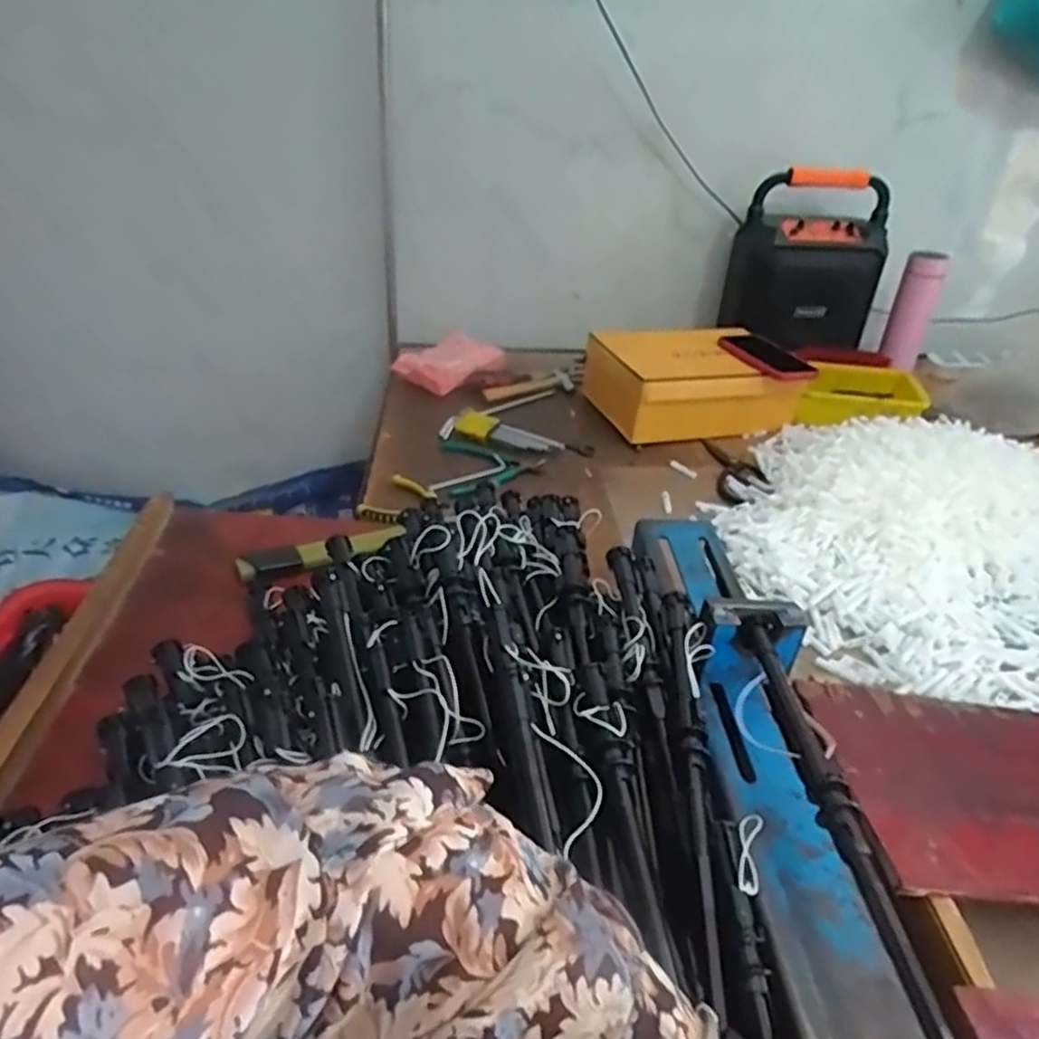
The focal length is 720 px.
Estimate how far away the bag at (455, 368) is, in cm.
113.4
